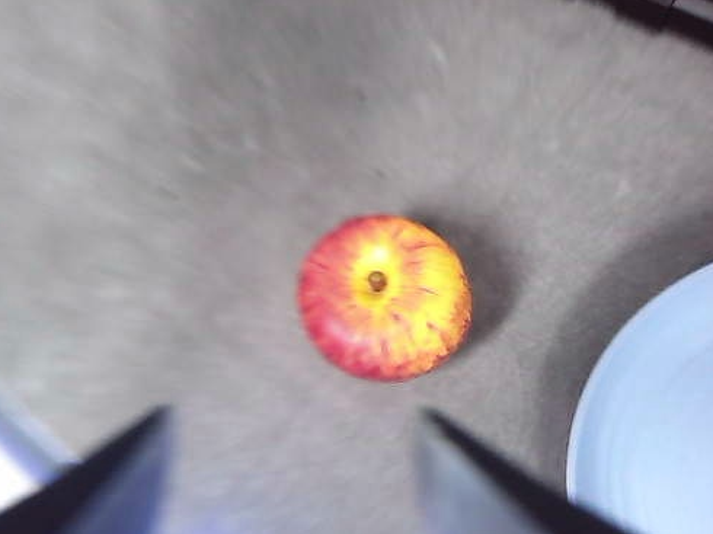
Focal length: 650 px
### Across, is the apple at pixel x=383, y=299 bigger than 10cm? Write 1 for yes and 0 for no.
0

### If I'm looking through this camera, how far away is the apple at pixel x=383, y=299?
26.2cm, roughly.

